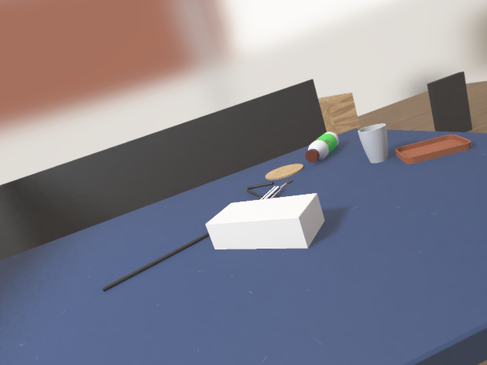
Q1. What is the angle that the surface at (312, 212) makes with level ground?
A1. around 90 degrees

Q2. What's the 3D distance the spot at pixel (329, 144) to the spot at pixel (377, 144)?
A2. around 7 inches

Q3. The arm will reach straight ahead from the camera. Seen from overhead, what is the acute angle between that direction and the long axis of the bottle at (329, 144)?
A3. around 39 degrees

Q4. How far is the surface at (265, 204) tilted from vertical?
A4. around 90 degrees

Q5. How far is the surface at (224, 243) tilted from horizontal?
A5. around 90 degrees

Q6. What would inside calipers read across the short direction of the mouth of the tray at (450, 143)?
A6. around 3 inches

